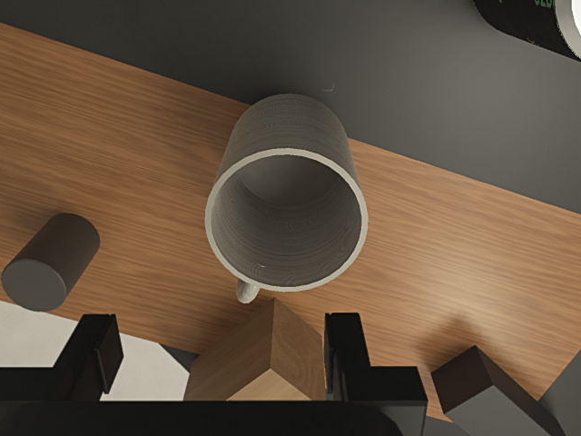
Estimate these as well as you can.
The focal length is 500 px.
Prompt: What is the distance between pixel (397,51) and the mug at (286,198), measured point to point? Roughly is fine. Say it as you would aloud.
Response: twelve centimetres

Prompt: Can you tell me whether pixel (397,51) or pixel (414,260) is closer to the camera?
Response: pixel (397,51)

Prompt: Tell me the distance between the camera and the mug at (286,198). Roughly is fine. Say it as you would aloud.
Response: thirty-four centimetres

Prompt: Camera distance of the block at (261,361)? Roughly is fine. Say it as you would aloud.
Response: thirty-three centimetres

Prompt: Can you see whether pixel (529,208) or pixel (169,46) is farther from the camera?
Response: pixel (529,208)

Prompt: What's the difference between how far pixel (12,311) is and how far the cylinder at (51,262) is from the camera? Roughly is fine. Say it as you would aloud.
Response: ninety-two centimetres

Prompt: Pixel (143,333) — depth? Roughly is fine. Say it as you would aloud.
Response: forty centimetres

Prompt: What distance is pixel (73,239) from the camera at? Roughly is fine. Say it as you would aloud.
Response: thirty-three centimetres

